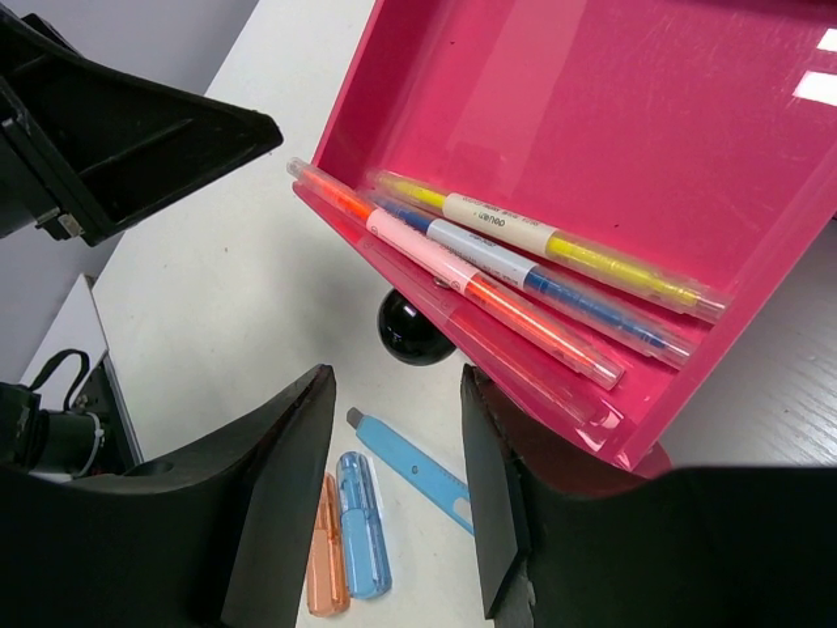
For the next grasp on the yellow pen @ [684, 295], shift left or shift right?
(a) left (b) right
b
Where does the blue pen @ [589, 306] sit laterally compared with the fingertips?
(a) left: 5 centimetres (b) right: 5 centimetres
b
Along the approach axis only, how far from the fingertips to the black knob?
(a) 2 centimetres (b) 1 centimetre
a
